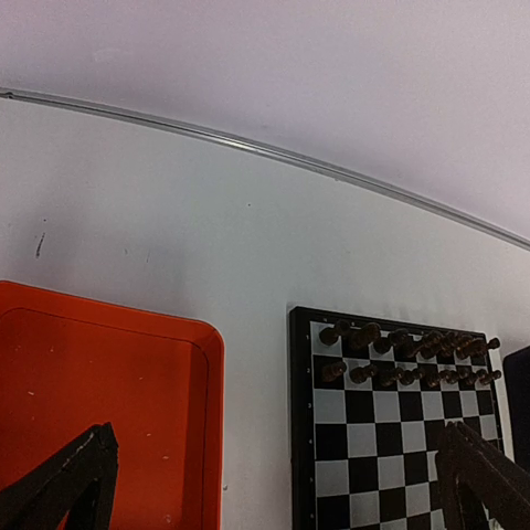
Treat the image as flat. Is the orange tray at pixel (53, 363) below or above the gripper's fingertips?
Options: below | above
above
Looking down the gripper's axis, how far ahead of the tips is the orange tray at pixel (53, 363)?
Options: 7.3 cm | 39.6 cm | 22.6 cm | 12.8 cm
12.8 cm
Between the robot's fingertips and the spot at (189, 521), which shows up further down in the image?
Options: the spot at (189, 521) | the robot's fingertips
the spot at (189, 521)
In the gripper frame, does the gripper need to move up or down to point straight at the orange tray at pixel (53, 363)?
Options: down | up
down
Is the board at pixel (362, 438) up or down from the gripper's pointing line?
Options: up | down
down
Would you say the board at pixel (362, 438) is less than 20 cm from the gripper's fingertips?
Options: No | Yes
No
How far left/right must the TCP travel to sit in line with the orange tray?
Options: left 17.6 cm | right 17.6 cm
left 17.6 cm
